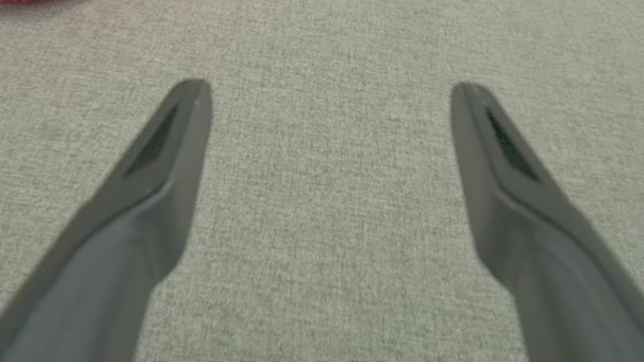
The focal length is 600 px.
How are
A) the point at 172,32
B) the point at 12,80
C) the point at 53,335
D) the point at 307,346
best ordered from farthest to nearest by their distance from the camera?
the point at 172,32 > the point at 12,80 > the point at 307,346 > the point at 53,335

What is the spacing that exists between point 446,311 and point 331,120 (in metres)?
0.086

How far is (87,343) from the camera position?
0.069 m

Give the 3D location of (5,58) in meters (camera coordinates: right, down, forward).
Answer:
(-0.131, -0.050, 0.238)

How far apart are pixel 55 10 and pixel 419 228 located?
7.40 inches

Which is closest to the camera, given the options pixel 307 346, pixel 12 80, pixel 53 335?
pixel 53 335

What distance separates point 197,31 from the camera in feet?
0.880

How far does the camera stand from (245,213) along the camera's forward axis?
21.4 cm

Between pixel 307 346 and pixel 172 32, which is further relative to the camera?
pixel 172 32

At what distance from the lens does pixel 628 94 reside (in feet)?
0.958

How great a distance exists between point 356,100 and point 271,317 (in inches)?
4.02

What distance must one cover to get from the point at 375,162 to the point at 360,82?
0.045 meters

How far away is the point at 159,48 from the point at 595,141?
19.8 centimetres

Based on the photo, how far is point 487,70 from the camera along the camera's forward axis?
28.5 centimetres

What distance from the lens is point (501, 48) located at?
300 millimetres

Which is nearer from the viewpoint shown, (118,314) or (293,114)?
(118,314)

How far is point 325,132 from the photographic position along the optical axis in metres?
0.242

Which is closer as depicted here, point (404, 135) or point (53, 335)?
point (53, 335)

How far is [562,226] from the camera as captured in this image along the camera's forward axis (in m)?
0.079

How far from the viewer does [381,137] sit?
246 millimetres

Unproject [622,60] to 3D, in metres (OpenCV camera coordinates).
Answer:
(0.160, -0.064, 0.312)

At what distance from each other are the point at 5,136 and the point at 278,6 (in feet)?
0.459

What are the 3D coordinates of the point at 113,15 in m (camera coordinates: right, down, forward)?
(-0.097, -0.077, 0.266)
